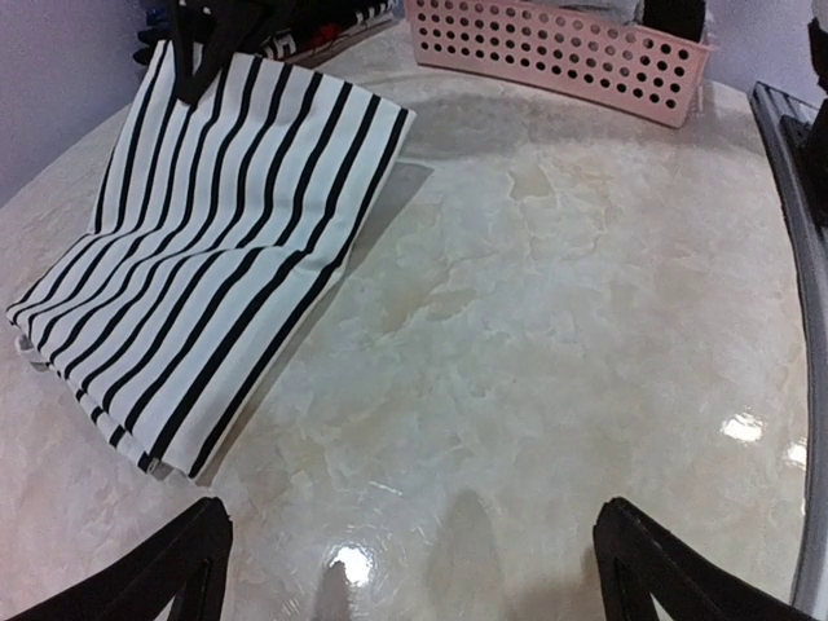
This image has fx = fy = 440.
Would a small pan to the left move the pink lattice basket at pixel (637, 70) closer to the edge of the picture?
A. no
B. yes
B.
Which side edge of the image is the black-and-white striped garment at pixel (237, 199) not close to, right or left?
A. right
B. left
A.
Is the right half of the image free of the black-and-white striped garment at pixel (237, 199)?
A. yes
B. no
A.
